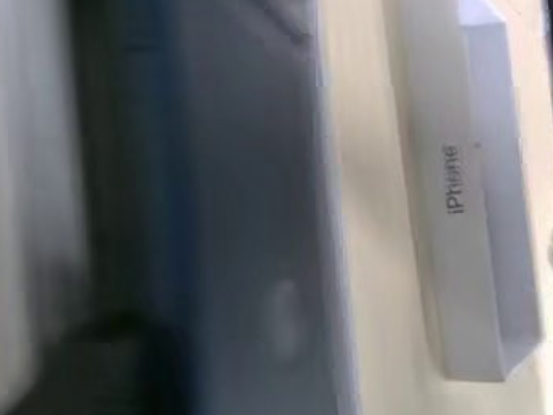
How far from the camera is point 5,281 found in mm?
90

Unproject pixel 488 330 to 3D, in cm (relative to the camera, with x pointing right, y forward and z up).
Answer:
(9.6, 27.9, -5.6)

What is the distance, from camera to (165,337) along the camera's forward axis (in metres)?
0.086

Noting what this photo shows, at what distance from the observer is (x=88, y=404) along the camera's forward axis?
0.069 m

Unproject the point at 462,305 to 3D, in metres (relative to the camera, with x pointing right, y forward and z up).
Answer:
(0.086, 0.284, -0.045)

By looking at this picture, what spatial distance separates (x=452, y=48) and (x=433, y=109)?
1.11 inches

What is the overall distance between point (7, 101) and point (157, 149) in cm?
2.3

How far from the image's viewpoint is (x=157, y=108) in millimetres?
95

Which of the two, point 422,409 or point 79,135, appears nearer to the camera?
point 79,135

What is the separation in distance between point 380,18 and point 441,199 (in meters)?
0.084

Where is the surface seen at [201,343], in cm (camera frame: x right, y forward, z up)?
(-1.1, 9.0, -2.0)

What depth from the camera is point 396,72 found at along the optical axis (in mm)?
286

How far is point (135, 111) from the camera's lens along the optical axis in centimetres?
9.4

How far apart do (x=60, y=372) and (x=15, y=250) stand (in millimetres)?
26

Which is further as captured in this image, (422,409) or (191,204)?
(422,409)

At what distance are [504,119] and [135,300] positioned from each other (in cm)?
32.3

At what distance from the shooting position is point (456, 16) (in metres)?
0.289

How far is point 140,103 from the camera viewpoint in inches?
3.72

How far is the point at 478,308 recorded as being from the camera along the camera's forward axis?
281 mm

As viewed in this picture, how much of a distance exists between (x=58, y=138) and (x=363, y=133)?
0.549 ft
